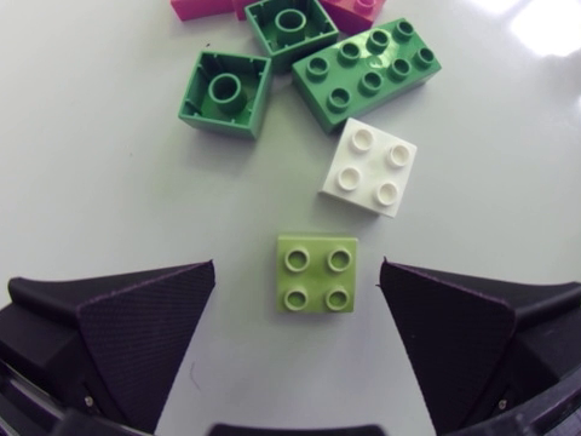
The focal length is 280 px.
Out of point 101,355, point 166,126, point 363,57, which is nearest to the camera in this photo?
point 101,355

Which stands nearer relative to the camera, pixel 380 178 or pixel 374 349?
pixel 380 178

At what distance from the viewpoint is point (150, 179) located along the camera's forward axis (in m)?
0.123

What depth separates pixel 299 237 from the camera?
4.09 inches

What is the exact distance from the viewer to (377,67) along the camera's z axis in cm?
9.8

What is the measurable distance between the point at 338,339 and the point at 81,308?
0.115m

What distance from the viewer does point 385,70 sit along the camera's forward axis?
0.324 feet

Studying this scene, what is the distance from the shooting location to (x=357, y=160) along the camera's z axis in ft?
0.334

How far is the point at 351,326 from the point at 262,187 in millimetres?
80

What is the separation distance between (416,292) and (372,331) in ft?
0.168

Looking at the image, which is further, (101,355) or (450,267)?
(450,267)

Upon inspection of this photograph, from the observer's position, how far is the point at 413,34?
9.4 centimetres

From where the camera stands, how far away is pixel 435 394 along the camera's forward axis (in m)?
0.067

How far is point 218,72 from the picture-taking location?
0.345ft

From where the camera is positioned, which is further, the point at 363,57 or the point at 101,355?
the point at 363,57

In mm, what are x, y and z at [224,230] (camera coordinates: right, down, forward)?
(-30, 6, 124)

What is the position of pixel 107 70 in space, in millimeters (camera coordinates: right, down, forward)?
(-110, -84, 119)

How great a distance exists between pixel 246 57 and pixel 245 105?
2.1cm

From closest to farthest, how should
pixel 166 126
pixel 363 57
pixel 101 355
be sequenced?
1. pixel 101 355
2. pixel 363 57
3. pixel 166 126

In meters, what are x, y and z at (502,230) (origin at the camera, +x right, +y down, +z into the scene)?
(0.120, 0.010, 0.122)

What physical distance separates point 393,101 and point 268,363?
14.6 centimetres

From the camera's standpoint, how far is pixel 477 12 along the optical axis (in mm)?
112

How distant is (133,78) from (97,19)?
75 millimetres
